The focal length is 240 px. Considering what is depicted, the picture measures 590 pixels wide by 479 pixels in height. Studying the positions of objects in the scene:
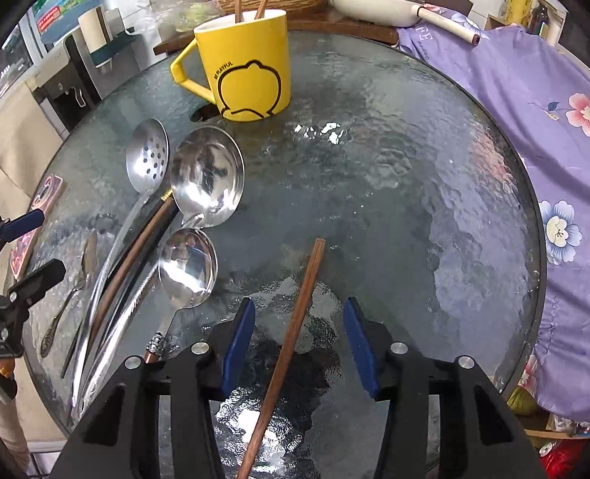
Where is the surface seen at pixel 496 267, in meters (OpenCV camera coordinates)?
(0.160, 0.022, 0.136)

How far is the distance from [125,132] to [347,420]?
385 mm

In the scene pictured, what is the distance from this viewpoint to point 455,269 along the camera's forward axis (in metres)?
0.14

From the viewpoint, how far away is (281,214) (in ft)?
0.53

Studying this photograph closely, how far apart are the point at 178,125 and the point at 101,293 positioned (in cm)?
19.4

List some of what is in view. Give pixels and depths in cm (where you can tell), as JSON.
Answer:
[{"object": "glass bench", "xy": [376, 166]}, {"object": "loose chopstick", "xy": [289, 332], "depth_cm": 12.3}, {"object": "yellow mug", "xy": [247, 64], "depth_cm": 15.6}]

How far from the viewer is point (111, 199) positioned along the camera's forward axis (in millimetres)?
183

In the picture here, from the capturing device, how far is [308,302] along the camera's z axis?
132 millimetres

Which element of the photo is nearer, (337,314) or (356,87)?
(337,314)

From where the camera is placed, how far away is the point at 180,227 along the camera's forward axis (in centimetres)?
16.1

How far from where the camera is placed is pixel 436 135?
7.88 inches

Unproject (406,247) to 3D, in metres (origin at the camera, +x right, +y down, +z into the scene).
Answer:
(0.076, 0.005, 0.148)

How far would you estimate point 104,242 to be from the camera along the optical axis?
161 mm

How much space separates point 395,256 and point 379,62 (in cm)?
34.0

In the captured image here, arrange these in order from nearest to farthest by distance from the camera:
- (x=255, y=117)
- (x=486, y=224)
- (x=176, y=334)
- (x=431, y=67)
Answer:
(x=176, y=334) → (x=486, y=224) → (x=255, y=117) → (x=431, y=67)

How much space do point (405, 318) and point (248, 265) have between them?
0.339 ft

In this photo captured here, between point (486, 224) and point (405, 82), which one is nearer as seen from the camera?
point (486, 224)

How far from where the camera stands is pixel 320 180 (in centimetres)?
17.5
